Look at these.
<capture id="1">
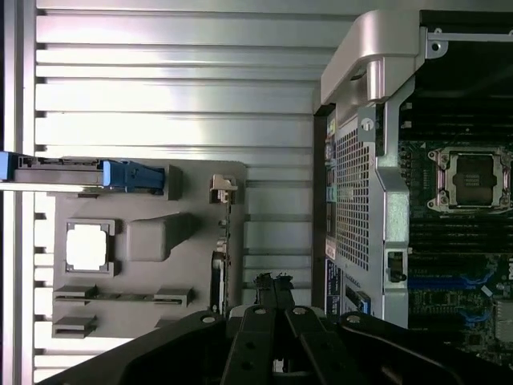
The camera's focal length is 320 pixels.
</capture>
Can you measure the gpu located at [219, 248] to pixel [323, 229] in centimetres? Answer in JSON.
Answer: {"answer_cm": 12.3}
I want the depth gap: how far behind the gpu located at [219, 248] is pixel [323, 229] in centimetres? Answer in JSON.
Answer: {"answer_cm": 5.3}
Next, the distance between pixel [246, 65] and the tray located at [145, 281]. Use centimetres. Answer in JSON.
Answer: {"answer_cm": 27.7}
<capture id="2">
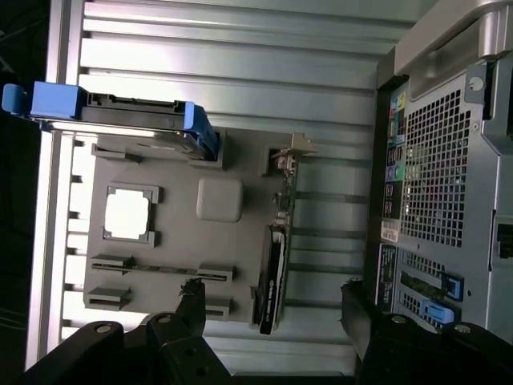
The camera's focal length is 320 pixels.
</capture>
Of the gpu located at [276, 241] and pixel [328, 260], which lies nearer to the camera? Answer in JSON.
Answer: {"answer": "gpu located at [276, 241]"}
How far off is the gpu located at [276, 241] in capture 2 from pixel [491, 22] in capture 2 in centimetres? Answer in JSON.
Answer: {"answer_cm": 20.6}
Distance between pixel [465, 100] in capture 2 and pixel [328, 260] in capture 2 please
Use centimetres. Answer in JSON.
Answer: {"answer_cm": 20.7}
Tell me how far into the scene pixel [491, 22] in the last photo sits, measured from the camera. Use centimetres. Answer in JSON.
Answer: {"answer_cm": 18.9}
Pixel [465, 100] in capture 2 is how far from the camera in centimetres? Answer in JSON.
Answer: {"answer_cm": 19.6}
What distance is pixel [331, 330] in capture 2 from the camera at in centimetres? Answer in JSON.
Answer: {"answer_cm": 34.8}
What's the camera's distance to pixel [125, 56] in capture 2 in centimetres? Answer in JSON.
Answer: {"answer_cm": 34.7}
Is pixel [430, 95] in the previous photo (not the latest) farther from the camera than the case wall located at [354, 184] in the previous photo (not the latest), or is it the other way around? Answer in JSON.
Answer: {"answer": "pixel [430, 95] in the previous photo (not the latest)"}
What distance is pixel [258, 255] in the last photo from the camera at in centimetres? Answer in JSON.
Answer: {"answer_cm": 34.3}
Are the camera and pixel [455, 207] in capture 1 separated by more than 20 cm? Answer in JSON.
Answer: {"answer": true}
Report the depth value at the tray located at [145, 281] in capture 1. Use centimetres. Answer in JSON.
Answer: {"answer_cm": 36.2}
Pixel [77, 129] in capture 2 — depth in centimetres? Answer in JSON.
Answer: {"answer_cm": 19.7}
